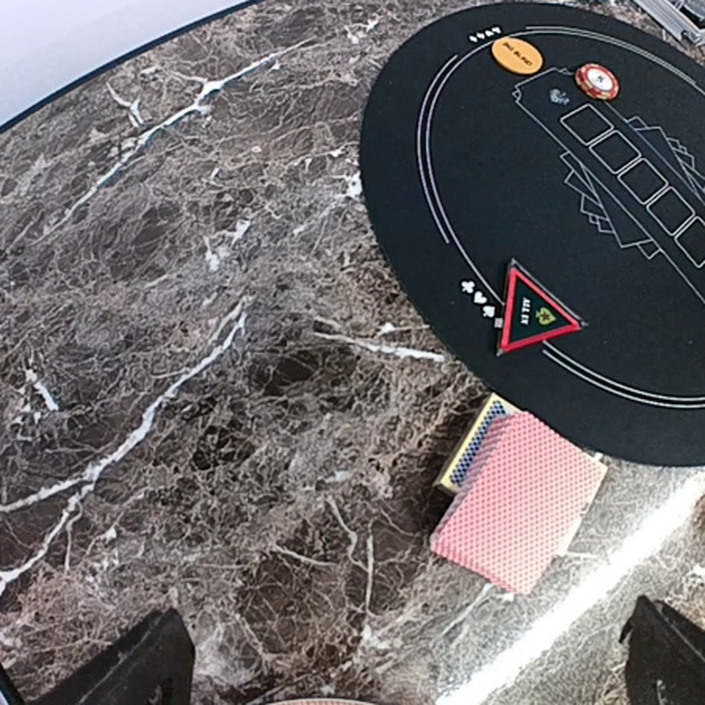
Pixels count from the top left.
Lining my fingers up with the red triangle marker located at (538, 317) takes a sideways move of 3.6 in right.
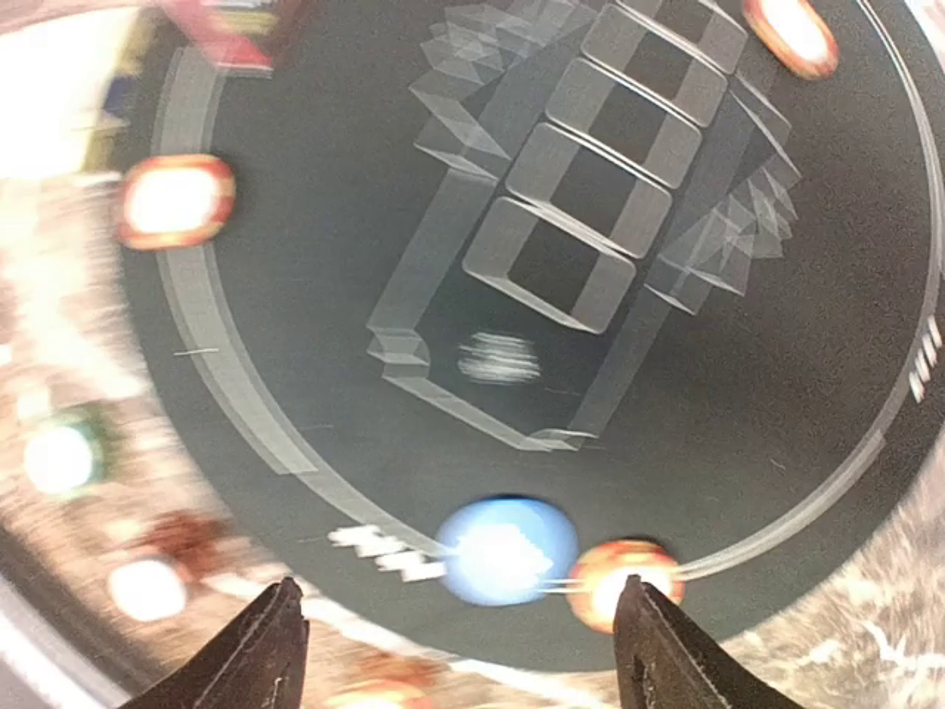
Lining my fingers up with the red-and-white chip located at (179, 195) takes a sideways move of 4.6 in left.
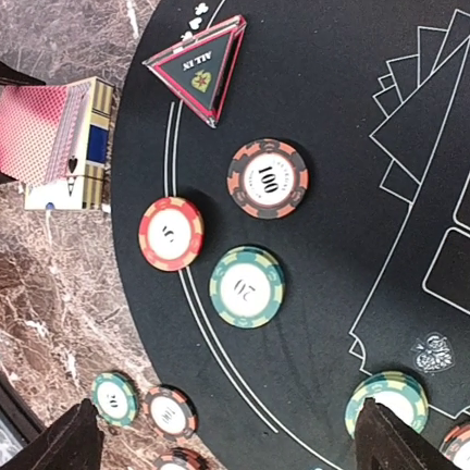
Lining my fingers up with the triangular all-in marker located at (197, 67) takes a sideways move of 0.7 in left.
